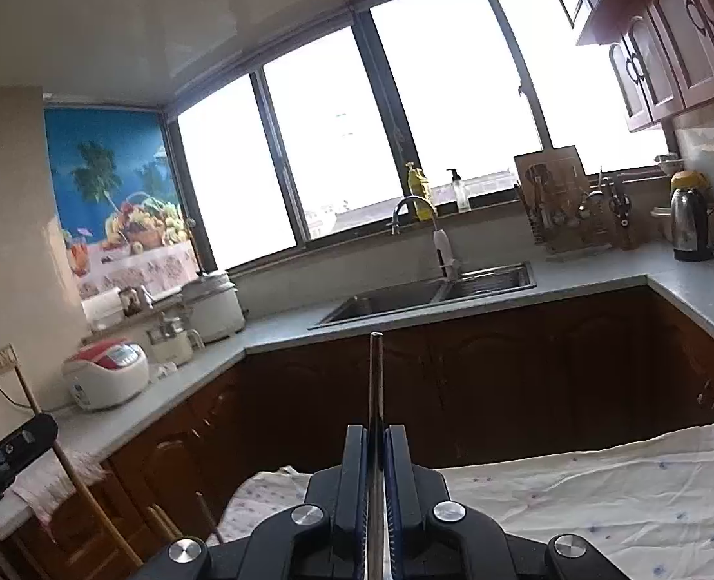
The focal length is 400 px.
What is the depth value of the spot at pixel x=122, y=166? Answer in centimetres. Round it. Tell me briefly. From the lens, the spot at pixel x=122, y=166 is about 185 cm away.
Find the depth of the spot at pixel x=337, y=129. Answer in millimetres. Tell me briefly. The distance between the lens and the spot at pixel x=337, y=129 is 1933 mm.
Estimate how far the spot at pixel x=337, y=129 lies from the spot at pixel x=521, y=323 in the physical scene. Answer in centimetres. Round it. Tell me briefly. Straight-line distance, the spot at pixel x=521, y=323 to the spot at pixel x=337, y=129: 137 cm.
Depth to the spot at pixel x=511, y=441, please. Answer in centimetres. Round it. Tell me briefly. The spot at pixel x=511, y=441 is at a depth of 120 cm.
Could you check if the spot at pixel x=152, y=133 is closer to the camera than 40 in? Nope.
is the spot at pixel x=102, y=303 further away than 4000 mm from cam Nope.
